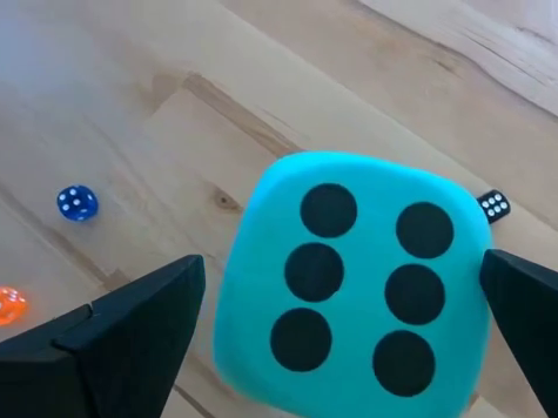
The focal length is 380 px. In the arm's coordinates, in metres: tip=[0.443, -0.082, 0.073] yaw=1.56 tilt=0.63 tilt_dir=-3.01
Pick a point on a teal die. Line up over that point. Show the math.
Teal die: at (353, 298)
Where the gripper would land: (353, 274)
Error right in the image ~ 0.000 m
Error up in the image ~ -0.006 m
Image right, in the arm's axes = (cos(yaw), sin(yaw)) = (cos(1.56), sin(1.56)) = (0.011, 1.000)
Image up, in the arm's axes = (-sin(yaw), cos(yaw)) = (-1.000, 0.011)
Move = error right * image right + error up * image up = 0.000 * (0.011, 1.000) + (-0.006) * (-1.000, 0.011) = (0.006, 0.000) m
Target = tip + move = (0.443, -0.082) + (0.006, 0.000) = (0.449, -0.082) m
Distance to move = sqrt(0.006**2 + 0.000**2) = 0.006 m
Lined up before moving (within 0.02 m)? 0.006 < 0.02, so yes
